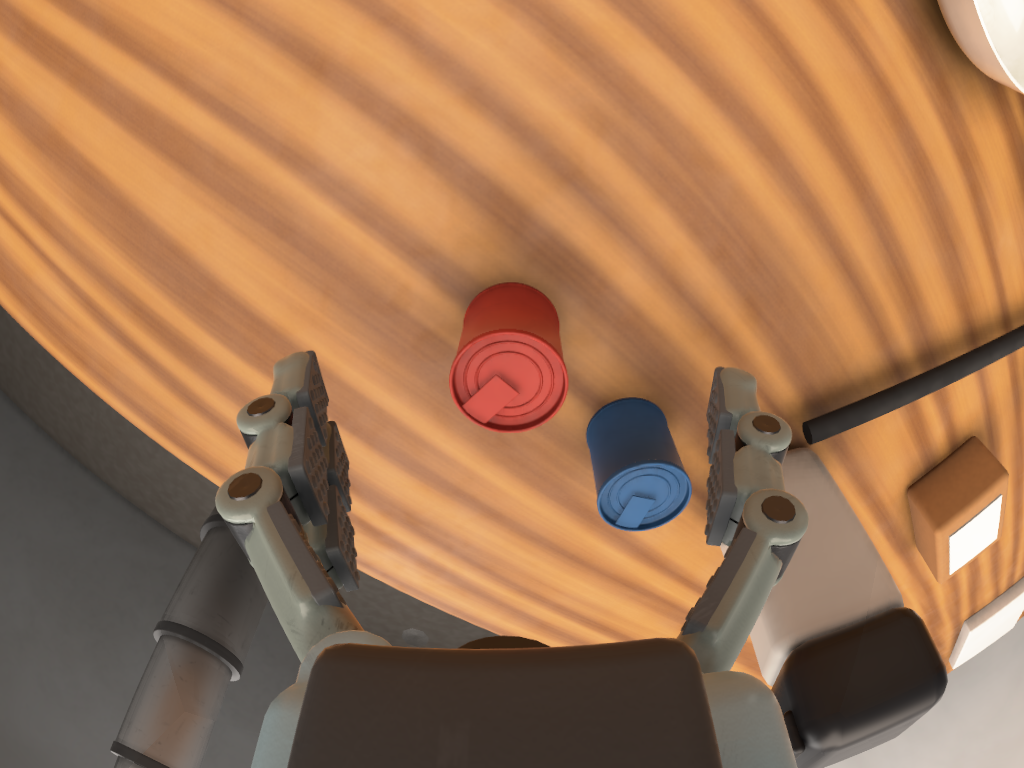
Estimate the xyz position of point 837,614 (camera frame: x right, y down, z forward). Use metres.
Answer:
(0.165, 0.117, 0.187)

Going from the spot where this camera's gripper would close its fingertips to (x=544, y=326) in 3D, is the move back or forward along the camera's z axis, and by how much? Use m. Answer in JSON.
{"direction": "forward", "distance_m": 0.068}

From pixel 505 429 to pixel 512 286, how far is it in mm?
73

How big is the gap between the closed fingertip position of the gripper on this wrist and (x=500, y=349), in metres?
0.061

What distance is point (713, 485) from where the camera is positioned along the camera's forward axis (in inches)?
4.21

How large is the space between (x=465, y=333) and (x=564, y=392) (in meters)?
0.052

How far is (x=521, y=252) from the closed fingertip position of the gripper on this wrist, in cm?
11.6

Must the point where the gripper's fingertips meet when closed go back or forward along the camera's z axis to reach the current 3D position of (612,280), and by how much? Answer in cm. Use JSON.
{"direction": "forward", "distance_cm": 9.8}

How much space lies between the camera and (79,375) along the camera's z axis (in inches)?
11.08

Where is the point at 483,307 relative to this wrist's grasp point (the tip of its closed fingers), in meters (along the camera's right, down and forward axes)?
(-0.016, -0.042, 0.081)

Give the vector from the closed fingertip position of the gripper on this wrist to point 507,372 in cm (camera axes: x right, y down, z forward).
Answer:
(-0.4, -1.0, 6.3)

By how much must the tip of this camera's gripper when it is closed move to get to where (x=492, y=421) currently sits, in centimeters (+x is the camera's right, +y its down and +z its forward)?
(-1.1, 1.2, 7.7)

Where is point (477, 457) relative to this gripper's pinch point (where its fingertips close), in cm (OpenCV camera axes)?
(-2.5, 4.2, 16.2)

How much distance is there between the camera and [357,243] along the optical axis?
0.771 ft

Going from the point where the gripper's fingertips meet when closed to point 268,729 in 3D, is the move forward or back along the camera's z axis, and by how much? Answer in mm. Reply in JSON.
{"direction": "back", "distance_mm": 102}

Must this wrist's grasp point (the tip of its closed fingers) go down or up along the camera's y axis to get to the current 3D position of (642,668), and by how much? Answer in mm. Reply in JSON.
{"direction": "down", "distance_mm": 16}

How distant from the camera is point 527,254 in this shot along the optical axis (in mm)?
238

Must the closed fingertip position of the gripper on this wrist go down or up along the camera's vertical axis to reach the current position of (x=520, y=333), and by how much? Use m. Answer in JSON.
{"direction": "up", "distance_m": 0.026}

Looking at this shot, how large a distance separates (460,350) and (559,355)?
41 millimetres

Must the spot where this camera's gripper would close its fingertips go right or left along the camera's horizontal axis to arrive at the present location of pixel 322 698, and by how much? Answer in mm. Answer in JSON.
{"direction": "left", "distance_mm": 17}
